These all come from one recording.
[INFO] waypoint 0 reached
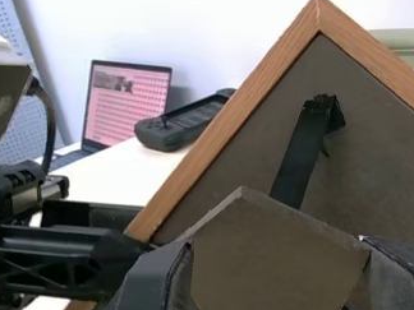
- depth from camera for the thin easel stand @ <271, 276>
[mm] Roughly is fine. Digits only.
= 117
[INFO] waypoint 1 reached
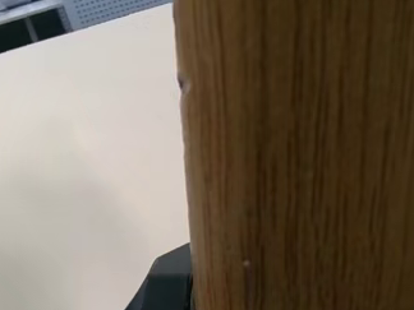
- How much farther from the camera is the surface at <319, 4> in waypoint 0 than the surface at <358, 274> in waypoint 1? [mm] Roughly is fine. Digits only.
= 112
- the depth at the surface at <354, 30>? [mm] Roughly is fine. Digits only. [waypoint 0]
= 166
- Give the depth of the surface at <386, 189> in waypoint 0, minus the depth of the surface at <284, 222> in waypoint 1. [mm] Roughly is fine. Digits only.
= 108
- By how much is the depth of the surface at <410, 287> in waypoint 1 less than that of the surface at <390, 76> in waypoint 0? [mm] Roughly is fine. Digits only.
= 105
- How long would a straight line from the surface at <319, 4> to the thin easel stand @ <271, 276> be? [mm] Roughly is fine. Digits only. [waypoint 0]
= 95
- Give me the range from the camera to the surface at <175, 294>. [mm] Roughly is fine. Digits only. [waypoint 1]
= 67
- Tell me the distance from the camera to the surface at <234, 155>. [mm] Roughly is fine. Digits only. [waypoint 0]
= 179
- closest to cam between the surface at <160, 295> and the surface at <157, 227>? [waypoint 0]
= surface at <160, 295>
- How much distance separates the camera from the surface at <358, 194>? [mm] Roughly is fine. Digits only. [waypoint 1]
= 54
